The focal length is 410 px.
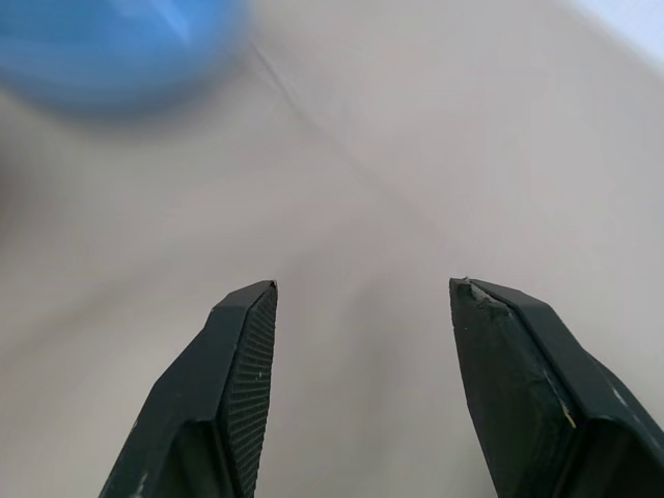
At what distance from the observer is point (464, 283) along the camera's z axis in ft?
0.315

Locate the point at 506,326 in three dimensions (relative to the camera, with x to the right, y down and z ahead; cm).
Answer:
(3.1, 1.4, 7.1)

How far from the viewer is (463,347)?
9.4 cm

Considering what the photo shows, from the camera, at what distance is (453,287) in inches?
4.11

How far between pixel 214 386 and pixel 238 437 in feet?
0.033

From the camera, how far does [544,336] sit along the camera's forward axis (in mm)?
66

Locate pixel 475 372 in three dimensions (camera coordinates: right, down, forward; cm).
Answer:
(3.1, 2.6, 8.5)

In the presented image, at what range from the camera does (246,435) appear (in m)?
0.068

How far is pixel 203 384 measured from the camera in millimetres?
61

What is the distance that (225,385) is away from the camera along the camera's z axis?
0.201 ft

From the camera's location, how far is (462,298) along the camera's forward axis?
0.095 m

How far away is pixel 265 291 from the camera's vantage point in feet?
0.294

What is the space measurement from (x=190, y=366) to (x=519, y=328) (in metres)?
0.055

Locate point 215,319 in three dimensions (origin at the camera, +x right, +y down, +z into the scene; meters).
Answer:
(-0.020, 0.013, 0.074)
